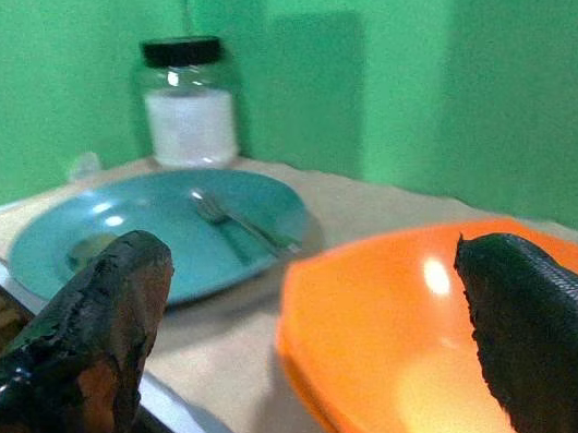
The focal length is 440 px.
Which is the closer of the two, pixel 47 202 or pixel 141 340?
pixel 141 340

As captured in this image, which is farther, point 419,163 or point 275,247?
point 419,163

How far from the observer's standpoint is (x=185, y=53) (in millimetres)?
491

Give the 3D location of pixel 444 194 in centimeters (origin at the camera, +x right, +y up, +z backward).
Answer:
(15.4, 2.2, -44.4)

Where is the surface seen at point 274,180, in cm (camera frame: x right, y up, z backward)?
(-1.4, 3.4, -42.0)

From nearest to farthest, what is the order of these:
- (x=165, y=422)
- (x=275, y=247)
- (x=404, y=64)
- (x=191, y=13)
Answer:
(x=165, y=422)
(x=275, y=247)
(x=404, y=64)
(x=191, y=13)

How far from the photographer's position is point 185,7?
582 mm

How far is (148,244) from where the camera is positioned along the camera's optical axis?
9.1 cm

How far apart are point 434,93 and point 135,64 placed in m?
0.367

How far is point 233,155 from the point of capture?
1.851ft

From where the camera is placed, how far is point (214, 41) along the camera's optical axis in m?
0.508

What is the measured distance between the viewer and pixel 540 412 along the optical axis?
2.84 inches

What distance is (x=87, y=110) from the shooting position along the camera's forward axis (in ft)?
1.743

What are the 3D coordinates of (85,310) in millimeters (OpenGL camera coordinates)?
(-31, -14, -67)

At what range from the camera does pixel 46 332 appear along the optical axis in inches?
2.44

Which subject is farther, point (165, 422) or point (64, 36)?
point (64, 36)

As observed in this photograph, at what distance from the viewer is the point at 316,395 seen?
0.168 m

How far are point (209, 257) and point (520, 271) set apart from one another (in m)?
0.291

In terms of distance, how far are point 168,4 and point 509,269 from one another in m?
0.597

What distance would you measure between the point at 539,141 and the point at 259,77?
31.8 cm

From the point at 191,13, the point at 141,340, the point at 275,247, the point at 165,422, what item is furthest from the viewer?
the point at 191,13

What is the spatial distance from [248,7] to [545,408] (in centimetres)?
53.3

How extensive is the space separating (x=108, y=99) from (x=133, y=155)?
0.248 feet
